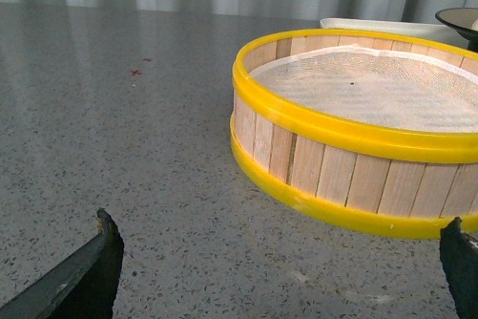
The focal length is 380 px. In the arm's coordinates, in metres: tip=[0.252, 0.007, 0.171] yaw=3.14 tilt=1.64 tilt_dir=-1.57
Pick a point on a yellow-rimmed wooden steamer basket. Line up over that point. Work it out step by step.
Yellow-rimmed wooden steamer basket: pixel (368, 178)
Where the gripper would land: below the image
Gap right in the image: about 0.059 m
Gap up in the image: about 0.096 m
Image right, in the arm's axes = (cos(yaw), sin(yaw)) = (cos(3.14), sin(3.14)) = (-1.000, 0.002)
Image up, in the arm's axes = (-sin(yaw), cos(yaw)) = (-0.002, -1.000)
Move = gap right * image right + gap up * image up = 0.059 * (-1.000, 0.002) + 0.096 * (-0.002, -1.000) = (-0.059, -0.096) m
Goal = tip + move = (0.252, 0.007) + (-0.059, -0.096) = (0.193, -0.089) m
Distance to move = sqrt((-0.059)^2 + (-0.096)^2) = 0.113 m
Lined up before the move (within 0.02 m)? 0.113 >= 0.02, so no
